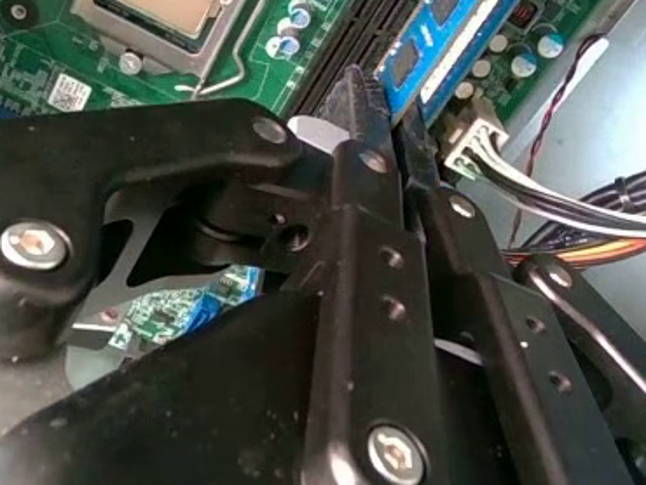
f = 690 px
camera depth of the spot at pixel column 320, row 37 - 0.210 metres.
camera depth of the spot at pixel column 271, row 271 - 0.118 metres.
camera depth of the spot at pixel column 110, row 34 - 0.208 metres.
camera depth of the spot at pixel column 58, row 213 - 0.079 metres.
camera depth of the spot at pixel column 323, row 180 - 0.121 metres.
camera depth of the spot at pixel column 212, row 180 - 0.104 metres.
